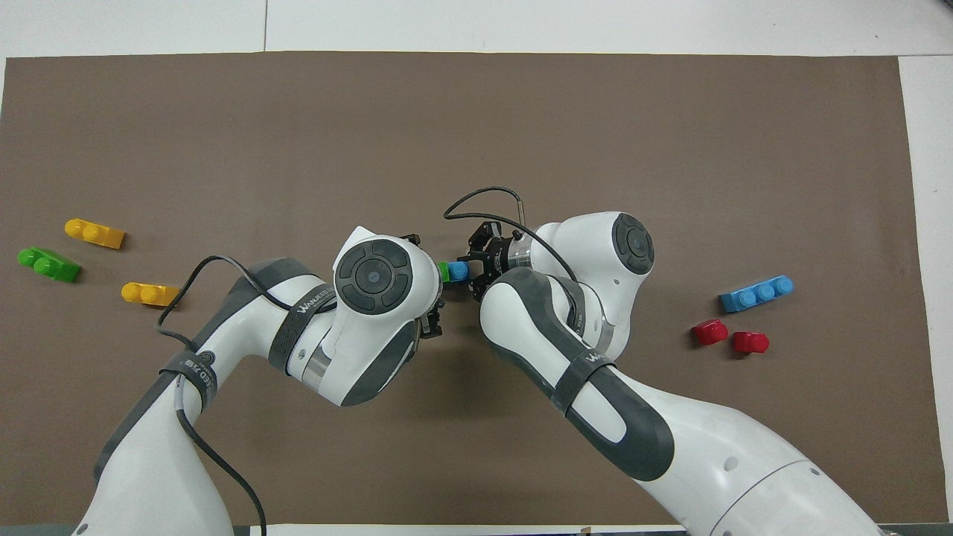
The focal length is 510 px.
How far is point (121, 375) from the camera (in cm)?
83.5
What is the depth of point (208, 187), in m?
0.876
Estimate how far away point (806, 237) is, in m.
0.865
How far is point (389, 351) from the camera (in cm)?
49.1
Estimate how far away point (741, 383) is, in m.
0.838
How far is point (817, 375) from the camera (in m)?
0.842
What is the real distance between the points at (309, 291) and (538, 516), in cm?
55.4
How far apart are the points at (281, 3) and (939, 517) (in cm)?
139.5
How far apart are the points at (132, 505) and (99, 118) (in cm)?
80.9
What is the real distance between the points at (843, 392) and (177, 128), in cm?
121.1
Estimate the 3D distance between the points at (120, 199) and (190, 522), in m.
0.731
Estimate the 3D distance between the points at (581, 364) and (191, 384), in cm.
33.1
